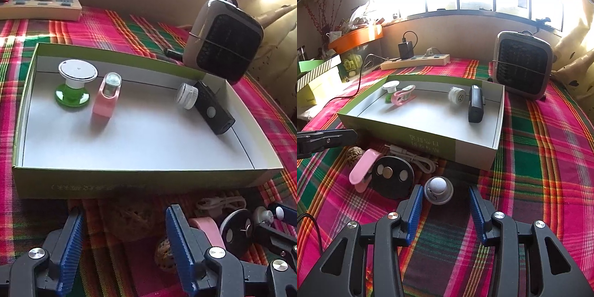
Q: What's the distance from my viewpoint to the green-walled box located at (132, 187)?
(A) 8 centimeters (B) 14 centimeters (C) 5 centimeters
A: (B) 14 centimeters
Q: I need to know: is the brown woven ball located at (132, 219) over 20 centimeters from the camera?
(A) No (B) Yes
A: (A) No
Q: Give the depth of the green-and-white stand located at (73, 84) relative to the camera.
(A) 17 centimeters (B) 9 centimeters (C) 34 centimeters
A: (A) 17 centimeters
